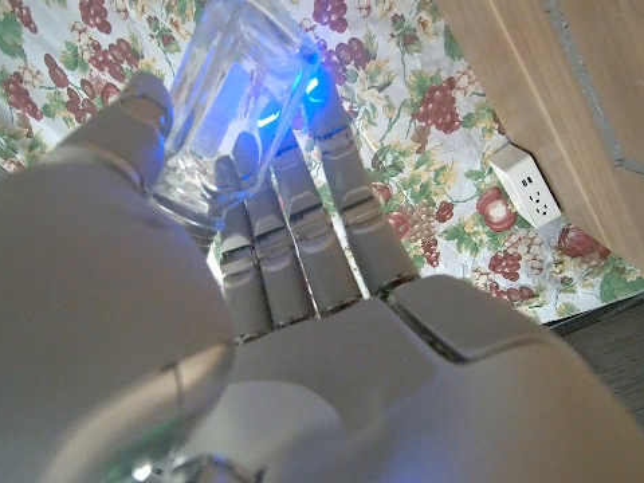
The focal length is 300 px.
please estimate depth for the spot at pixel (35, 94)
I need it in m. 0.558 metres.
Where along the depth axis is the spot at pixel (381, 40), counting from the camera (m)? 0.528 metres.
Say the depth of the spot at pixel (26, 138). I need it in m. 0.595 metres.
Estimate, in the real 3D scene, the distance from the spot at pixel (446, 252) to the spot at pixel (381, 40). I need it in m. 0.418 metres.
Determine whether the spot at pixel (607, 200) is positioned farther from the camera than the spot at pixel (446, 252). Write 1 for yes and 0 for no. 0
